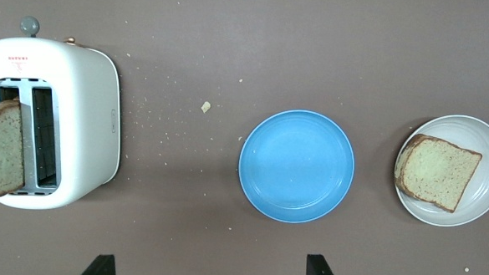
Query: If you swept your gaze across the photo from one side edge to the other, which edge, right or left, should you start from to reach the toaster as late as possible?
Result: right
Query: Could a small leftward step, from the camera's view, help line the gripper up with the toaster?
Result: yes
